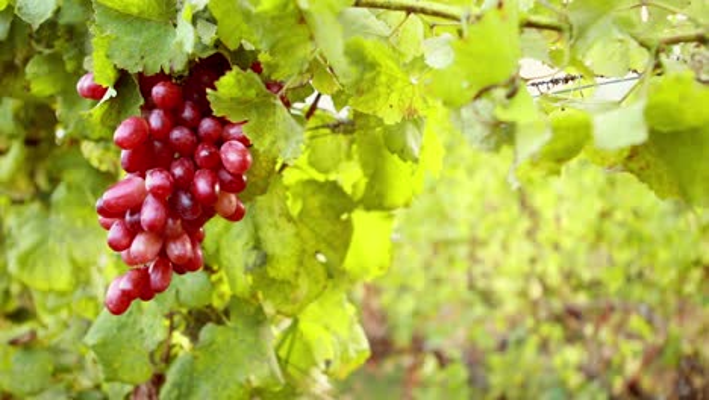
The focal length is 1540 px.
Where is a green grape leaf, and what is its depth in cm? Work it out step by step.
Pixel: (477, 59)
Edges: (437, 96), (515, 21)
Span in pixels = sqrt((515 - 437)^2 + (96 - 21)^2) = 108 px
Physical span ≈ 7.0 cm
Distance = focal length * physical span / span in pixels = 1540 * 7.0 / 108 = 99.8 cm
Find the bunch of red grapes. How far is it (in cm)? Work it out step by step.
Pixel: (168, 179)
Edges: (126, 309), (202, 61)
Span in pixels = sqrt((202 - 126)^2 + (309 - 61)^2) = 259 px
Physical span ≈ 19.8 cm
Distance = focal length * physical span / span in pixels = 1540 * 19.8 / 259 = 117.7 cm
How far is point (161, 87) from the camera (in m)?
1.187
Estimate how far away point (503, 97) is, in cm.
100.0
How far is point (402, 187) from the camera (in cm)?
151.5
